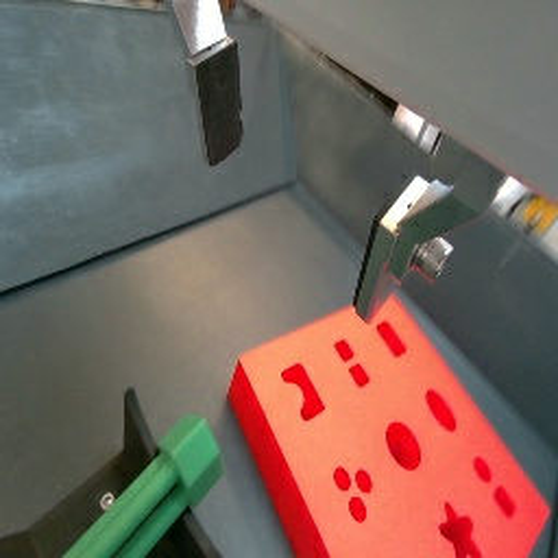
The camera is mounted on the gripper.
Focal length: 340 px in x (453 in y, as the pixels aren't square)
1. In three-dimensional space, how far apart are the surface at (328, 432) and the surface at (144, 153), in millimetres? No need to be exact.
324
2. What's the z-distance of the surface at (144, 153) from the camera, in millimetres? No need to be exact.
420
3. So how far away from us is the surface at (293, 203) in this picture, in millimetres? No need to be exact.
576
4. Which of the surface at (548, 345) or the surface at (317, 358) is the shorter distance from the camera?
surface at (317, 358)
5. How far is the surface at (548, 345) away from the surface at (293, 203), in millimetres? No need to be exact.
385
